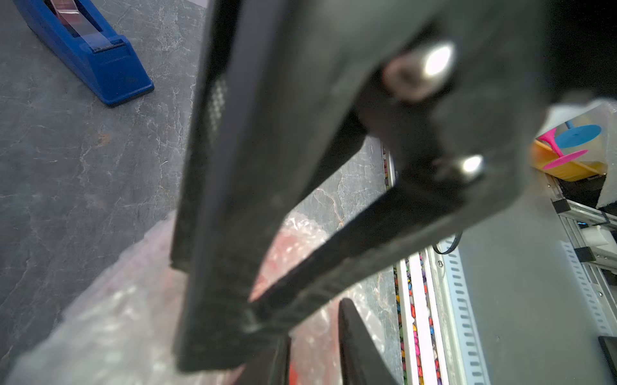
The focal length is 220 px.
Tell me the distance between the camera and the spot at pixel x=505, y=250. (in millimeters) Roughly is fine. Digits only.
427

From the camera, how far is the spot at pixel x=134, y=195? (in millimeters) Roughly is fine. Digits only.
246

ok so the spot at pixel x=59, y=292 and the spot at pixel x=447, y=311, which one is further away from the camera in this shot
spot at pixel x=447, y=311

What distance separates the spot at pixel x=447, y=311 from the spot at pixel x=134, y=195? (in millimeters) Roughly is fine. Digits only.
451

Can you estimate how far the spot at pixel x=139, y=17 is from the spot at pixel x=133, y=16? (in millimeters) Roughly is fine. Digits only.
7

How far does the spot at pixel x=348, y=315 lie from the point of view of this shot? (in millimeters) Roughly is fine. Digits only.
80

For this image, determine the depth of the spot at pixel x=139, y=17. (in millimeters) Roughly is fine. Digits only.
353

